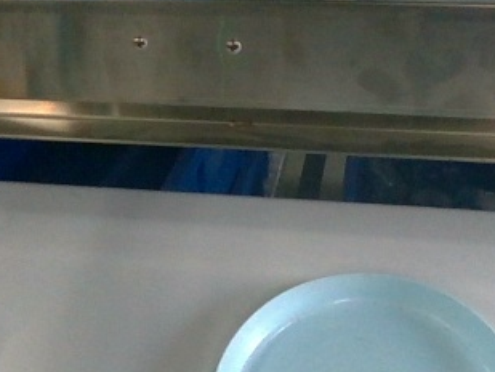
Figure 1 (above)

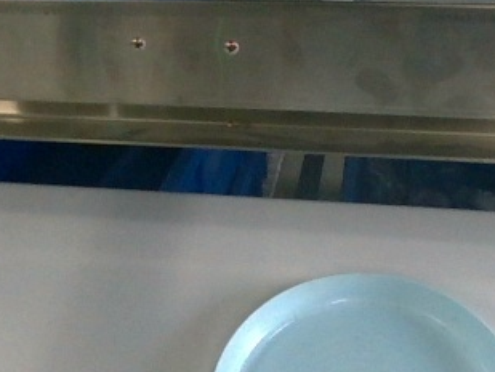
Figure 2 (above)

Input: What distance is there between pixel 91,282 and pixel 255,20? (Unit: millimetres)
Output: 222
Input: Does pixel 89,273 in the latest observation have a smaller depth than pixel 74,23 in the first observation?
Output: nope
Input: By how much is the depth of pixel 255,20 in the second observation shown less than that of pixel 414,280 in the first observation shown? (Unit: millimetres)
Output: 68
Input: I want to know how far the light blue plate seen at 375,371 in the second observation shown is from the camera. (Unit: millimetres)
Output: 389
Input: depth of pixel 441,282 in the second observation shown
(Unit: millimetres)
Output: 442
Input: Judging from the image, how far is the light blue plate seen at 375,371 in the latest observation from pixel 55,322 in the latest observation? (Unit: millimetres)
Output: 222
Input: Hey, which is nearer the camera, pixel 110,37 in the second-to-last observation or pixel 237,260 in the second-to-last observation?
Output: pixel 110,37 in the second-to-last observation
